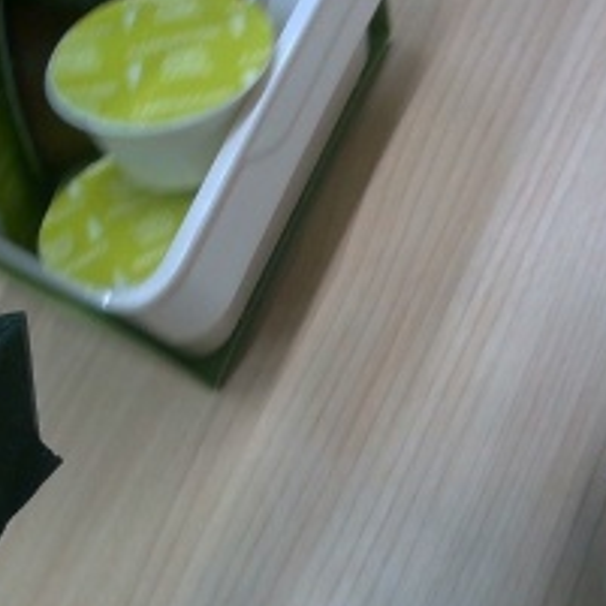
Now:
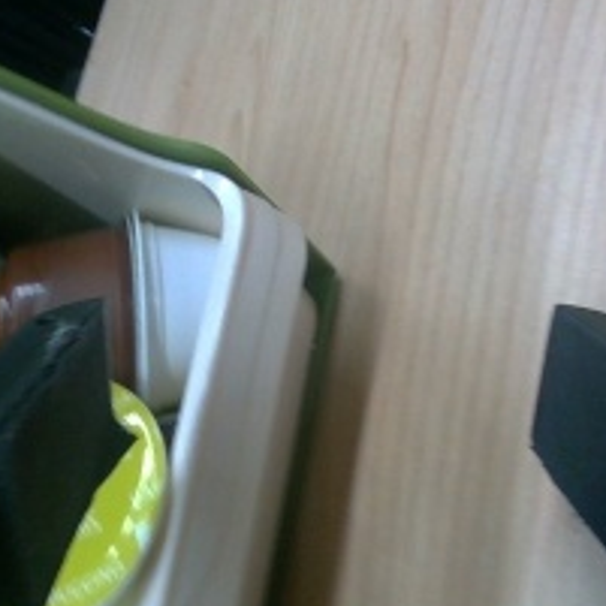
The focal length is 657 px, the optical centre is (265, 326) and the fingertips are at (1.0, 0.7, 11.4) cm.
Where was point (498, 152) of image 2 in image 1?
out of view
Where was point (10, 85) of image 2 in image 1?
out of view
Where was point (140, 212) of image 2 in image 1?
out of view
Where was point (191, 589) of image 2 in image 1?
[268, 141]
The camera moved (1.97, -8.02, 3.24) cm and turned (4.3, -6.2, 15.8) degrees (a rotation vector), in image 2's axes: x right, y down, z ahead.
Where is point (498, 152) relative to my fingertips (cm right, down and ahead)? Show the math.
In image 1: out of view, so can't triangulate
Depth ≈ 16.7 cm
Right of the camera = (x - centre x) × depth / focal length = (498 - 265) × 16.7 / 657 = 5.9 cm
Down from the camera = (y - centre y) × depth / focal length = (152 - 326) × 16.7 / 657 = -4.4 cm
From the fingertips = (right, down, depth) - fingertips = (5.9, -4.4, 16.7) - (1.0, 0.7, 11.4) = (4.9, -5.1, 5.3) cm
Would closing now pinch that exact spot? no
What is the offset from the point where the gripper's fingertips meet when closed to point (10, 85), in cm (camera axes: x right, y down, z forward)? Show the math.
In image 1: out of view, so can't triangulate
Depth ≈ 12.8 cm
Right of the camera = (x - centre x) × depth / focal length = (10 - 265) × 12.8 / 657 = -5.0 cm
Down from the camera = (y - centre y) × depth / focal length = (85 - 326) × 12.8 / 657 = -4.7 cm
From the fingertips = (right, down, depth) - fingertips = (-5.0, -4.7, 12.8) - (1.0, 0.7, 11.4) = (-6.0, -5.4, 1.4) cm
Would closing now pinch that exact spot? no
